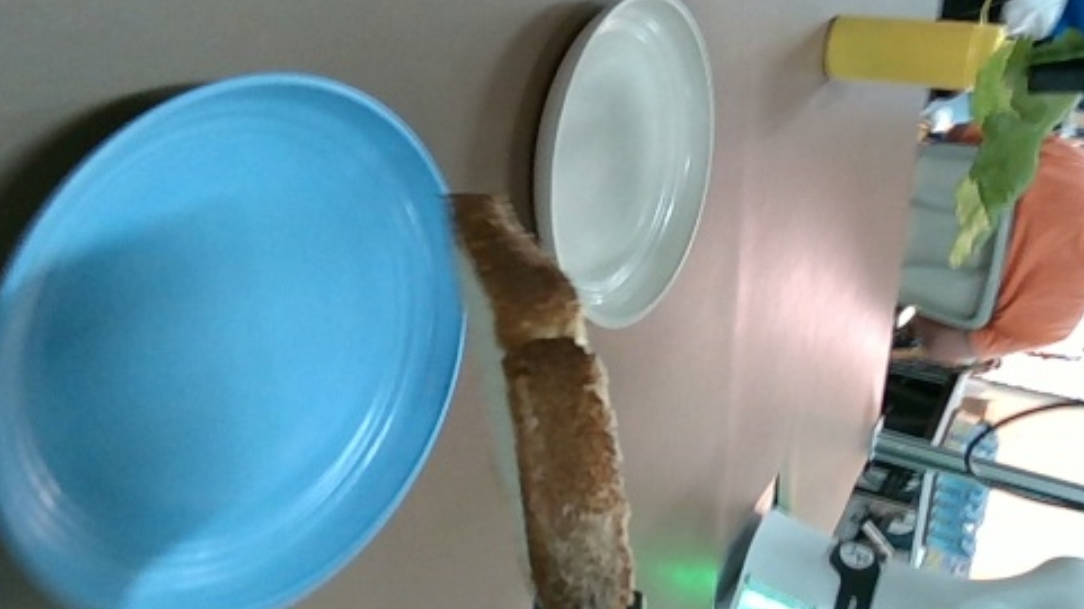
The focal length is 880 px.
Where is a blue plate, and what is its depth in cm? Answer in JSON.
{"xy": [219, 352], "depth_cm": 31.2}
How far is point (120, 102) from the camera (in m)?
0.271
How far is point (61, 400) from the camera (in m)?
0.266
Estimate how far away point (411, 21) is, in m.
0.378
